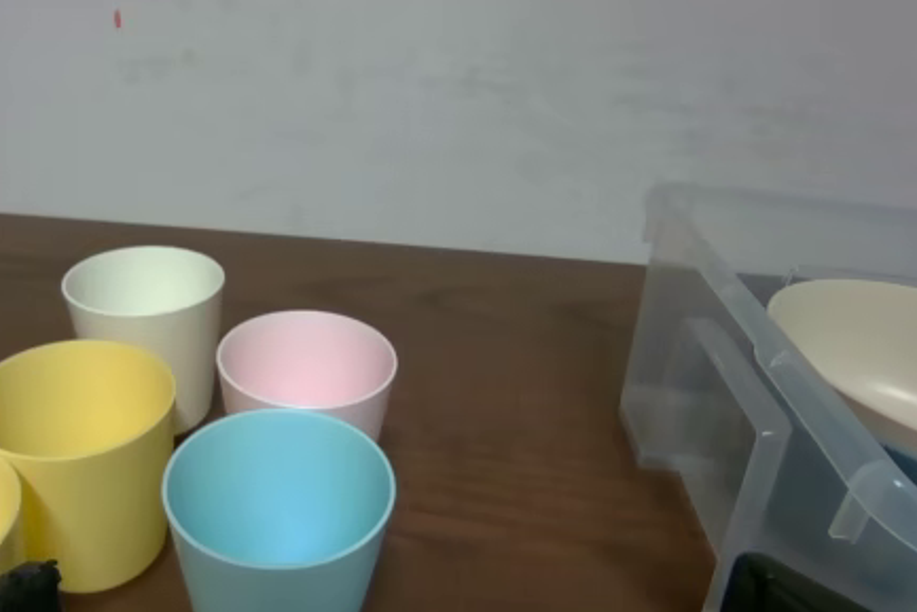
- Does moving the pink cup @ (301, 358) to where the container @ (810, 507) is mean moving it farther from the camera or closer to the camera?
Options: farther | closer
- closer
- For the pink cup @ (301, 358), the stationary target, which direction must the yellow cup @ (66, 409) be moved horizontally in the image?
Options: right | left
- right
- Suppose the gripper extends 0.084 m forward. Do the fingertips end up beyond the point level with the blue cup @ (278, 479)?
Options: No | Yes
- No
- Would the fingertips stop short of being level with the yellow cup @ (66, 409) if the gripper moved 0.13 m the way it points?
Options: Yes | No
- Yes
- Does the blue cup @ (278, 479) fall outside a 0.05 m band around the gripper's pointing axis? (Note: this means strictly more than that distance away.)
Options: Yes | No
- Yes
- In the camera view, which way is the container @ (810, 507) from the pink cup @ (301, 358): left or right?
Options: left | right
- right
